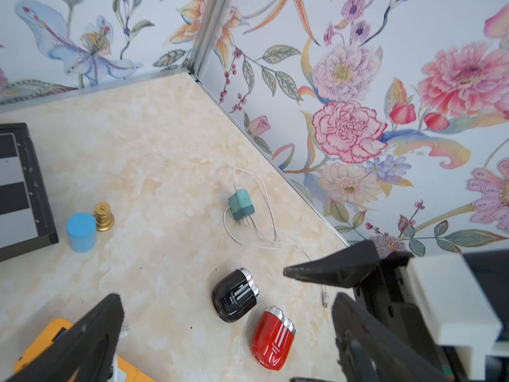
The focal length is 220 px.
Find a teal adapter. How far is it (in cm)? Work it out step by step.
Pixel: (241, 203)
Endpoints: (236, 191), (245, 216)
Size in pixels = √((245 − 236)² + (216 − 191)²) = 27 px
Actual size ≈ 4.7 cm
Depth = focal length × actual size ÷ size in pixels = 220 × 4.7 ÷ 27 = 38.3 cm
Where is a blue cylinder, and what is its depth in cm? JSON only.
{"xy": [81, 222], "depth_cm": 25.4}
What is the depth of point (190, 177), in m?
0.430
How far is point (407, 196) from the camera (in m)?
0.485
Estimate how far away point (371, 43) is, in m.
0.408
